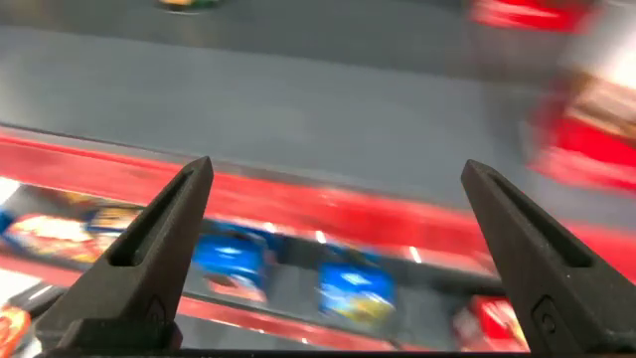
Q1. The point at column 614, row 315 is how far from the camera? In centimetres, please. A rough figure will do.
A1. Somewhere near 7 cm.

Q2. Tell me the distance between the camera and the point at column 248, row 17. In centimetres, please. A rough figure will do.
A2. Around 37 cm.

Q3. Give me the range from the camera to the point at column 186, row 43. In centimetres, please. A rough figure will do.
A3. Depth: 34 cm.

Q4. distance camera the point at column 585, row 99
In centimetres, please. A rough figure will do.
A4. The camera is 20 cm from the point at column 585, row 99.

Q5. What's the distance to the point at column 573, row 35 from the camera position? In centimetres, please. A rough figure will do.
A5. Its depth is about 35 cm.

Q6. depth from camera for the point at column 276, row 73
In centimetres, please. A rough figure will do.
A6. I'd estimate 31 cm.

